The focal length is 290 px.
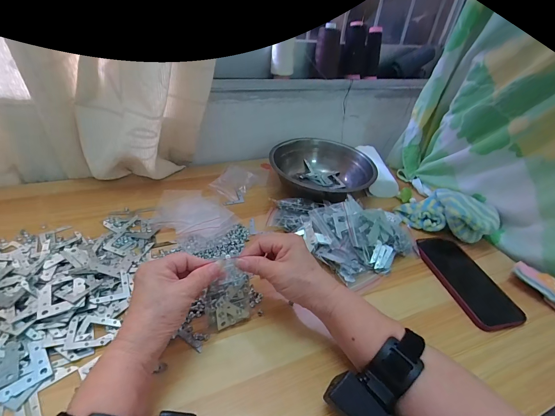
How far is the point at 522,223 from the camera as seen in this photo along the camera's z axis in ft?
1.582

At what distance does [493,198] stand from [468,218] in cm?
9.6

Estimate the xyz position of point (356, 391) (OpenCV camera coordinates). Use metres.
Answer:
(0.073, 0.169, 0.264)

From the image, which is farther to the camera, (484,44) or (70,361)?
(484,44)

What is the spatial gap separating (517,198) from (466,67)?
0.846ft

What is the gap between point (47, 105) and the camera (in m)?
0.454

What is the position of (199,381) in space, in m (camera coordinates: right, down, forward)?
(-0.080, 0.179, 0.294)

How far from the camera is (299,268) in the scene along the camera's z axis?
308 millimetres

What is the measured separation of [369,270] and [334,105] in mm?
445

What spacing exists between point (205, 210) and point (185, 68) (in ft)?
0.844

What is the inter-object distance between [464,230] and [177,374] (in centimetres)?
49.2

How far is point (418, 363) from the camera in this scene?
0.862 ft

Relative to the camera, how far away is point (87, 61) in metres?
0.456

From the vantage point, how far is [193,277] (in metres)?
0.295

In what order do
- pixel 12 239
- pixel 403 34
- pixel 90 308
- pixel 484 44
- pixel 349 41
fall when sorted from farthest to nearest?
pixel 403 34 > pixel 349 41 > pixel 484 44 > pixel 12 239 > pixel 90 308

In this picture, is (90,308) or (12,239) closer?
(90,308)

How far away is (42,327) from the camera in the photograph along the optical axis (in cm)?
32.0

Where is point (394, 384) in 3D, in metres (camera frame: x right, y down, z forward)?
(0.108, 0.163, 0.263)

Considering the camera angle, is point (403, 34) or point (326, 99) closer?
point (326, 99)

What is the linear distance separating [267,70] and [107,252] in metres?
0.495

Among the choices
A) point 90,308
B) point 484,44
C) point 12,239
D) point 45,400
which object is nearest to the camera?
point 45,400

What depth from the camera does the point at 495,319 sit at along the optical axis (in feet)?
1.396

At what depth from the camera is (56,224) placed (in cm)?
47.0
